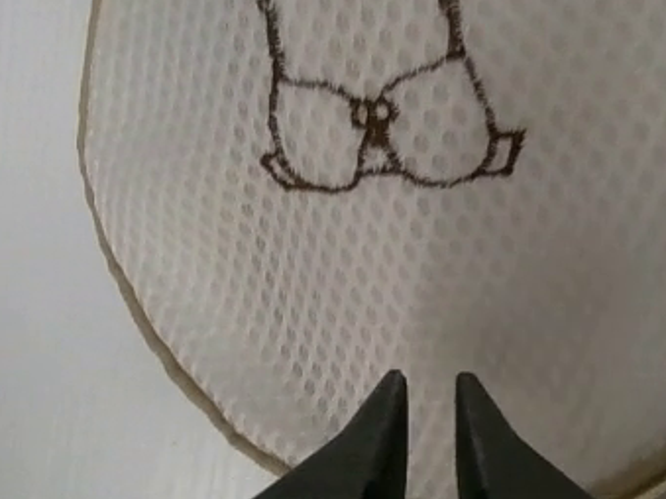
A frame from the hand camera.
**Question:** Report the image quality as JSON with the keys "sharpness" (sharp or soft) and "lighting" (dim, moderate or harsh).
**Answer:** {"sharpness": "soft", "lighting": "moderate"}

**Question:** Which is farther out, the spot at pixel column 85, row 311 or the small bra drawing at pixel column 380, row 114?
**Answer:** spot at pixel column 85, row 311

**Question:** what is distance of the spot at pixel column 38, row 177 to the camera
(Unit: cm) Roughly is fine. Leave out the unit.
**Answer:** 23

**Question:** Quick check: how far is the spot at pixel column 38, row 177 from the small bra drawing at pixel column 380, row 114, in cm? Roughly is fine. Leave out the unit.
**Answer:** 12

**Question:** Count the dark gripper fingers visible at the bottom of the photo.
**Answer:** Two fingers

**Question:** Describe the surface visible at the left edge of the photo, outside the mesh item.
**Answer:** It is a plain, smooth, whitish surface.

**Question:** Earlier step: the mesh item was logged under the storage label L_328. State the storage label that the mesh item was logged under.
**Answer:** The mesh item was logged under the storage label L_328.

